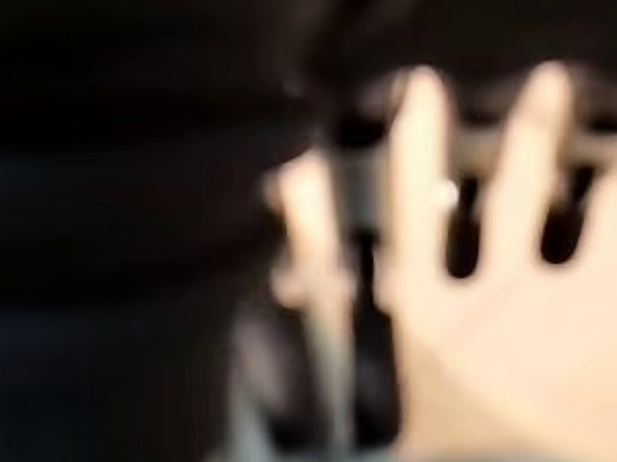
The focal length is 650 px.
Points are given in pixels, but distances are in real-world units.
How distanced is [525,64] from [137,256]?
5.3 centimetres

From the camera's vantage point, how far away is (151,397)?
0.219 ft

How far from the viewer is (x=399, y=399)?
0.338ft

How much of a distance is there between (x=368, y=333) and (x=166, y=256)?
0.172 feet

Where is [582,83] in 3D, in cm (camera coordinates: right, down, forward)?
(3.6, -1.9, 8.7)

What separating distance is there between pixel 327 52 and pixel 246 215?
0.079 ft

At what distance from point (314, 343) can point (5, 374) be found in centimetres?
5.0

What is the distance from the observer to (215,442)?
0.074 metres

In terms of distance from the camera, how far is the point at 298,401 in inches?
3.92

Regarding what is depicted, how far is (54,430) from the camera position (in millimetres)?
67

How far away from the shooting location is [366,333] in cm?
10.5

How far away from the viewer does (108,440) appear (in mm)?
69

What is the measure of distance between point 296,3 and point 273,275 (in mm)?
25

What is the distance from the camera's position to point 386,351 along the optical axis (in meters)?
0.105

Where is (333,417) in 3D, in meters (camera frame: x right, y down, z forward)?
(0.004, 0.029, 0.100)

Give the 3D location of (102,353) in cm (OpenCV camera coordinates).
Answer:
(-1.9, 1.1, 6.2)

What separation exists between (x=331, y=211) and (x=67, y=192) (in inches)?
2.43

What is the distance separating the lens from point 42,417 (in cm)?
6.6
